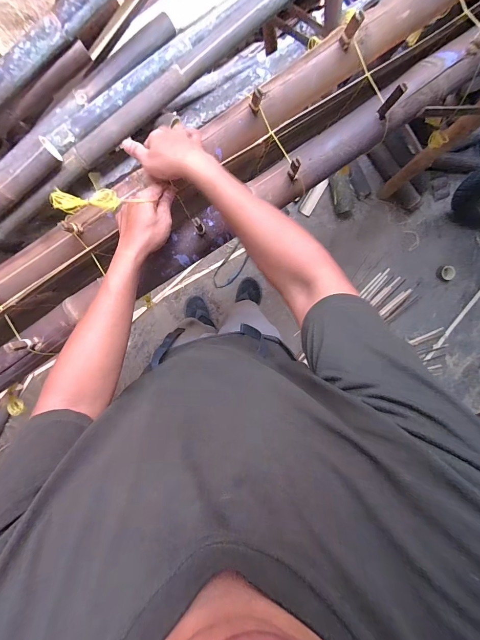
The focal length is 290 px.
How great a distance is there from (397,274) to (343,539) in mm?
1575

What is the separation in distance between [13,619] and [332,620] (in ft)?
0.593

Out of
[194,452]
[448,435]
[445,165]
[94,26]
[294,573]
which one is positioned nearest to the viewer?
[294,573]

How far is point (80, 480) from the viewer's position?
25.0cm

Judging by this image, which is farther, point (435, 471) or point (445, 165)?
point (445, 165)

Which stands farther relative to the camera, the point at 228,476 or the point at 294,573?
the point at 228,476

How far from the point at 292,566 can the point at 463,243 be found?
5.653 feet

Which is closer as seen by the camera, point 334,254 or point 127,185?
point 127,185

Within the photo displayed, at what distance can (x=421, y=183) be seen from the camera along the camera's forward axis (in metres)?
1.422

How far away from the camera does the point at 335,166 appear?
0.526 meters

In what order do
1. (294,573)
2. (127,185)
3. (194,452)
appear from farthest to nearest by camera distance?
(127,185) → (194,452) → (294,573)

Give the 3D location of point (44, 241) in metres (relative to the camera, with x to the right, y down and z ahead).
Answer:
(-0.348, -0.140, 0.522)

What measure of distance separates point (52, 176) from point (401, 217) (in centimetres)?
150.1

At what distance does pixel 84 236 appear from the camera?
1.682 ft

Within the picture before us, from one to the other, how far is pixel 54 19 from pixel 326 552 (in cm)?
130.4

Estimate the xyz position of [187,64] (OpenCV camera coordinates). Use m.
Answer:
(-0.162, -0.789, 0.898)

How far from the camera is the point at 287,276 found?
0.373 meters

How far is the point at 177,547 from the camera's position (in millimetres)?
184

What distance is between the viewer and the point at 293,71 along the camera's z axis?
1.615 ft

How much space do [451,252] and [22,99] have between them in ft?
6.064

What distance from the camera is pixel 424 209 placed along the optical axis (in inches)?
55.04

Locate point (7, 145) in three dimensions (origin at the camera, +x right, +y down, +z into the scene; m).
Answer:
(-0.822, -0.618, 1.032)

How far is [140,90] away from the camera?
0.909 m
